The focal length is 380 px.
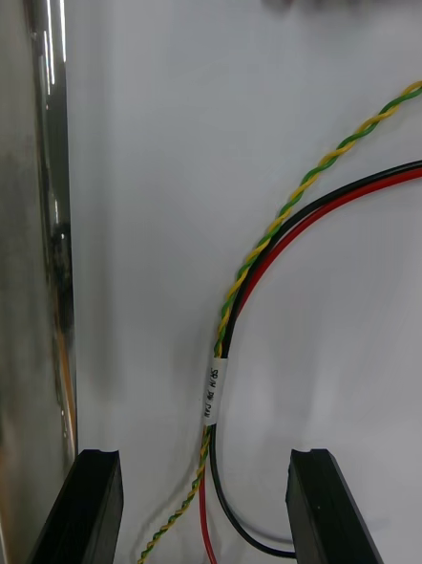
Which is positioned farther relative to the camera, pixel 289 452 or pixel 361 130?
pixel 289 452

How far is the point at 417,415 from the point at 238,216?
0.254 ft

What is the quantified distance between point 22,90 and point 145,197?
0.117 feet

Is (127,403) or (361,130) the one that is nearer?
(361,130)

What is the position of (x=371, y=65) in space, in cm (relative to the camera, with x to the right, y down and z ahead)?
(3.5, -4.7, 8.1)

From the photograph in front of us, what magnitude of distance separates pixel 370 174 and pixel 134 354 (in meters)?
0.080

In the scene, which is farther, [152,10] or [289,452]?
[289,452]

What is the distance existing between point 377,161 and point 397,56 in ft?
0.070

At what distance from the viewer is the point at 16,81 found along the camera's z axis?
0.080 m

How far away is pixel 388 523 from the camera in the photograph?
124 mm

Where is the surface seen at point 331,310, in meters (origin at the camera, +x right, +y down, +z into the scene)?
(0.032, 0.008, 0.101)

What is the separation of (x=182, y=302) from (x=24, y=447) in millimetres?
63

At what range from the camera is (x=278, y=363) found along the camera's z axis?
108mm

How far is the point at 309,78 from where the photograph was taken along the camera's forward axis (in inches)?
3.26

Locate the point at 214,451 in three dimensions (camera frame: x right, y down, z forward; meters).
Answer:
(0.001, 0.054, 0.120)

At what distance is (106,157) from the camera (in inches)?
3.69

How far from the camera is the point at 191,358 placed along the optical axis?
11.1 cm

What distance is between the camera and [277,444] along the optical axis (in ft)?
0.387

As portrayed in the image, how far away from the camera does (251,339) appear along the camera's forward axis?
10.7 centimetres

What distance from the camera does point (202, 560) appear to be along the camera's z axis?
0.461 ft

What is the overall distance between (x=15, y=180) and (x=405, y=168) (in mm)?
89
